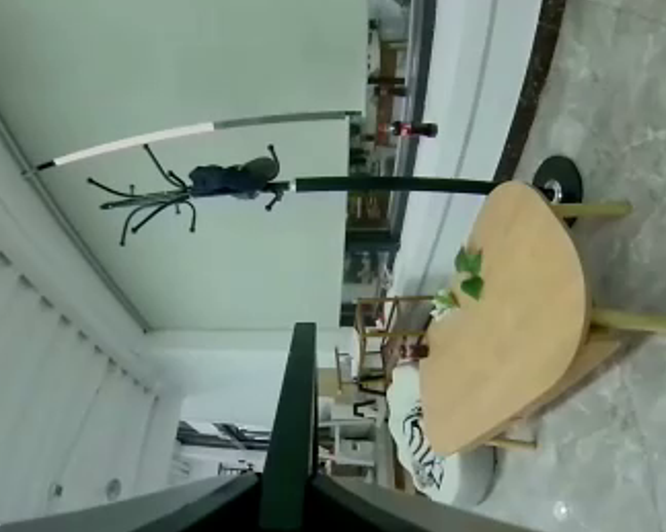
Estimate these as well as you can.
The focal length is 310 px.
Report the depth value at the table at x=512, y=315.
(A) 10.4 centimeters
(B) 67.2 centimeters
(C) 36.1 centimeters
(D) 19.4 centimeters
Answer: B
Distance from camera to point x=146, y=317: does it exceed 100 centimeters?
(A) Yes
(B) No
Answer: A
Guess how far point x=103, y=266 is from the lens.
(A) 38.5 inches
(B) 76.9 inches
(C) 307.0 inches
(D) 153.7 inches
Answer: B
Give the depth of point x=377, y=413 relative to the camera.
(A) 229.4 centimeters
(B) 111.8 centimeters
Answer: A
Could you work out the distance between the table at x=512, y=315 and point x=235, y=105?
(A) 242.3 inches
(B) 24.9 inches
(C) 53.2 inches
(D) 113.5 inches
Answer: C
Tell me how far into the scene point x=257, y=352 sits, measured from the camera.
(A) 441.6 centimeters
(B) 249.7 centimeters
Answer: B
